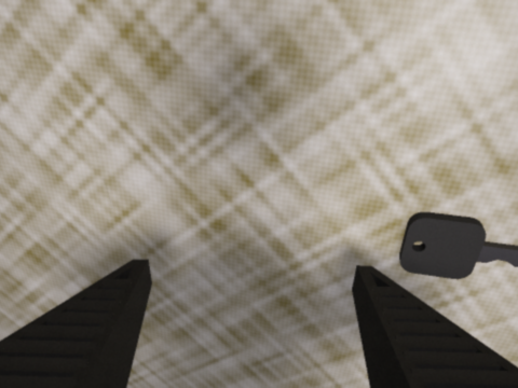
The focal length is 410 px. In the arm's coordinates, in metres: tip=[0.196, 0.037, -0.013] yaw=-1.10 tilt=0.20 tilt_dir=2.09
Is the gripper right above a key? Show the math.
Key: at (466, 247)
Where the gripper would land: (268, 222)
Error right in the image ≈ 0.064 m
Error up in the image ≈ 0.004 m
Image right, in the arm's axes = (cos(yaw), sin(yaw)) = (cos(-1.10), sin(-1.10)) = (0.454, -0.891)
Image up, in the arm's axes = (-sin(yaw), cos(yaw)) = (0.891, 0.454)
Move = error right × image right + error up × image up = 0.064 × (0.454, -0.891) + 0.004 × (0.891, 0.454) = (0.033, -0.055) m
Target = tip + move = (0.196, 0.037) + (0.033, -0.055) = (0.229, -0.018) m
Length of the move = √(0.033² + (-0.055)²) = 0.064 m
Lined up (within 0.02 m)? 0.064 ≥ 0.02, so no
